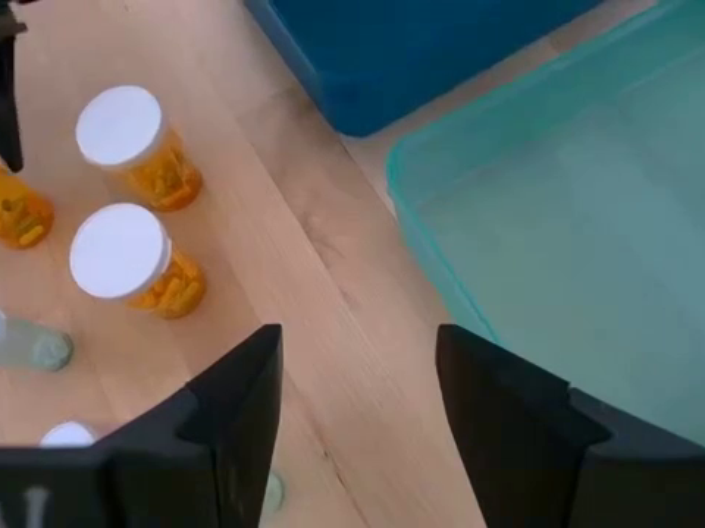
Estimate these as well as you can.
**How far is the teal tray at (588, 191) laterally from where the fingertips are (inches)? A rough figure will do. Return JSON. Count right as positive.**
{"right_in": 5}

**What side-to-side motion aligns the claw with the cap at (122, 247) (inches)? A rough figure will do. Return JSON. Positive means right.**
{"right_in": -4}

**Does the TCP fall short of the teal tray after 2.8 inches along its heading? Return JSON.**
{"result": true}

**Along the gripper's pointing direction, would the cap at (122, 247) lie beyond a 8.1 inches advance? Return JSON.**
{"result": false}

